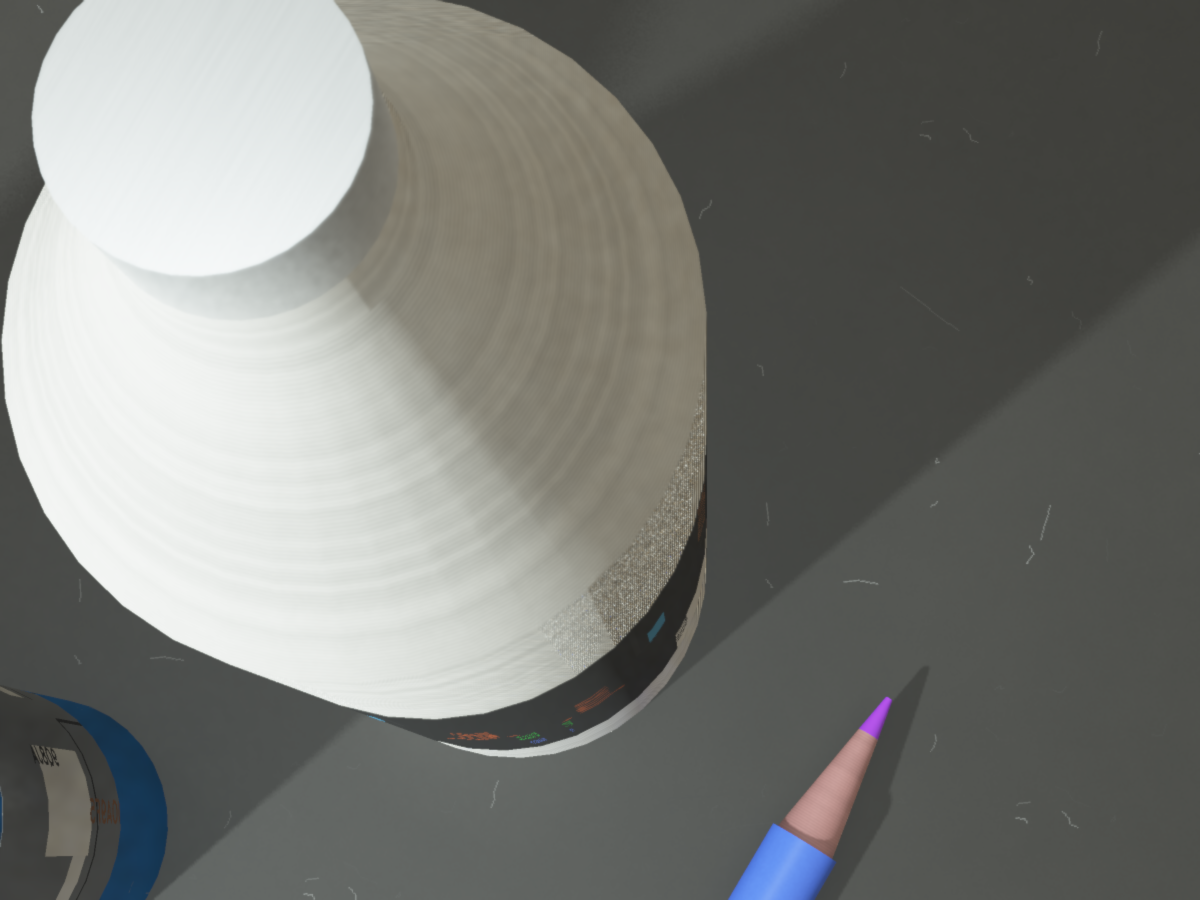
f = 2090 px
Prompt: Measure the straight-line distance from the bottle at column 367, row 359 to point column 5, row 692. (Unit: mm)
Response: It's about 236 mm.

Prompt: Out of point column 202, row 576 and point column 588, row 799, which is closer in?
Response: It looks like point column 202, row 576 is nearer.

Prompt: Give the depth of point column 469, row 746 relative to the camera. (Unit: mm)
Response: 429 mm or so.

